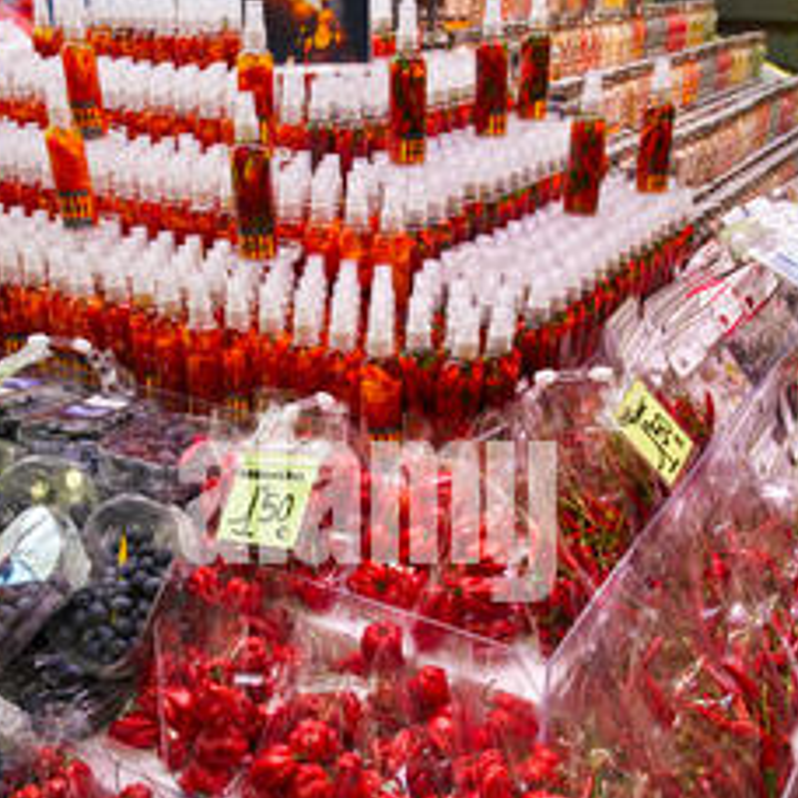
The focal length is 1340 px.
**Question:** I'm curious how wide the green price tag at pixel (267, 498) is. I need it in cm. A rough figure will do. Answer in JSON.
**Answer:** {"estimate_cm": 8}

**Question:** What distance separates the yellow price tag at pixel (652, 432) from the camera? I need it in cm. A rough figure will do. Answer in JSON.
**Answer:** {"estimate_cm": 107}

